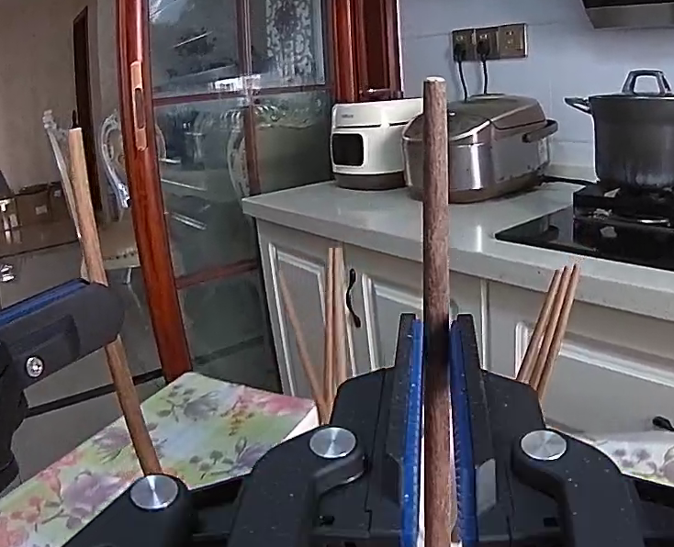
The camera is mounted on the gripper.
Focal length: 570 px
Please estimate how far the point at (129, 259) lies from the point at (666, 210). I need it in mm.
2291 millimeters

How far does the point at (346, 137) lie from the point of view of this shot, in mm?
1389 millimeters

From the camera, how far is the point at (296, 291), in mm?
1389 millimeters

